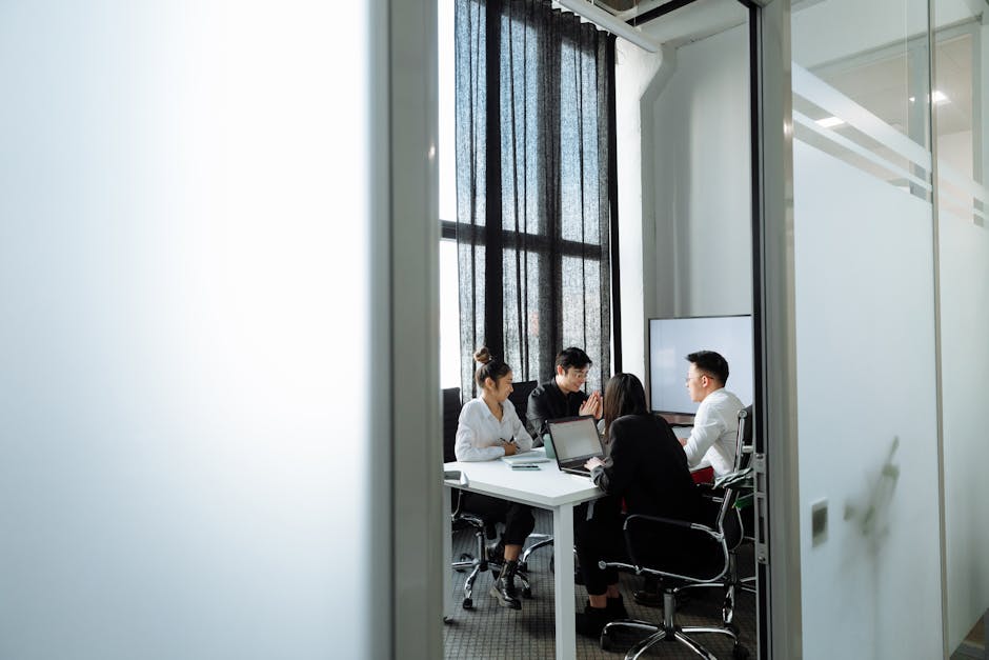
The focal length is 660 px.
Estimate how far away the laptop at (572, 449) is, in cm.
337.5
